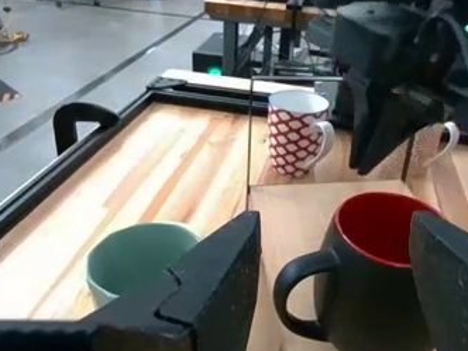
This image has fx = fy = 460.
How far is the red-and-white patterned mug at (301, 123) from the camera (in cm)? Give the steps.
Actual size ≈ 12.2 cm
Endpoints: (301, 90), (301, 175)
Apparent size = 175 - 90 = 85 px
Depth = focal length × actual size / apparent size = 460 × 12.2 / 85 = 66.0 cm
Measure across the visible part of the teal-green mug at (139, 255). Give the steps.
Actual size ≈ 8.5 cm
Endpoints: (87, 277), (193, 233)
Apparent size = √((193 - 87)² + (277 - 233)²) = 115 px
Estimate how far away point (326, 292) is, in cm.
31.3
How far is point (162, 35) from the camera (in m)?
4.433
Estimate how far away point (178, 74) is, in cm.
95.5
